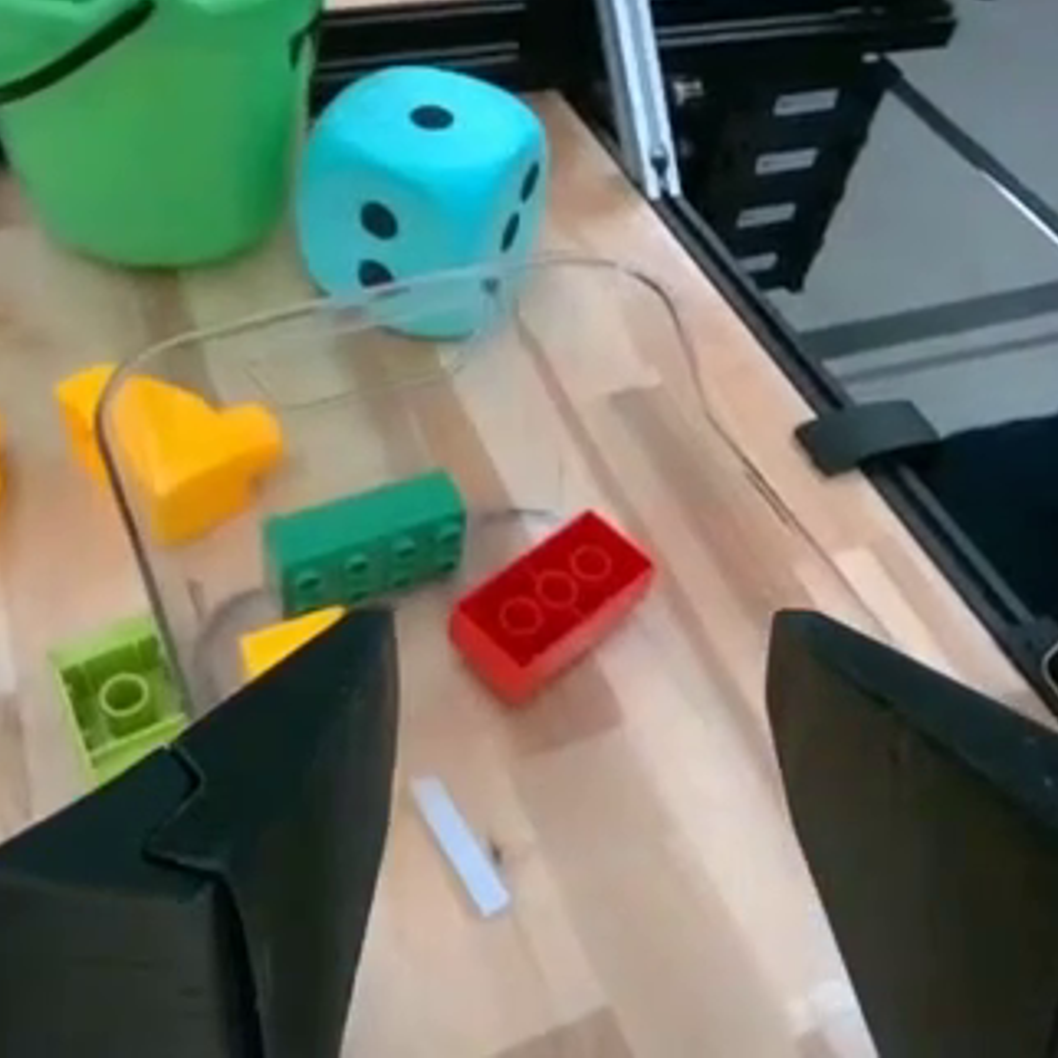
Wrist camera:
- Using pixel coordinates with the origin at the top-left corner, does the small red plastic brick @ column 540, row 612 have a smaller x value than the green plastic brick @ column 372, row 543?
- No.
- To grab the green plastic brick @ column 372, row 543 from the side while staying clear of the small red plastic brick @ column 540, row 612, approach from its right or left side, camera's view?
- Left.
